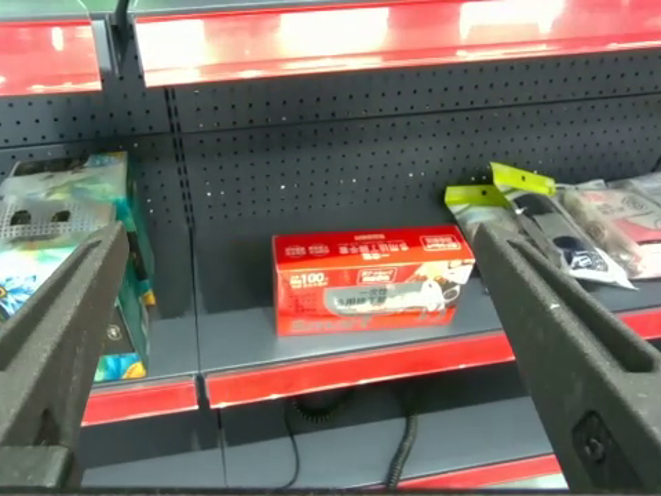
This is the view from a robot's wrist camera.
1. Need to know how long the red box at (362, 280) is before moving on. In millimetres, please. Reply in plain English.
235 mm, roughly.
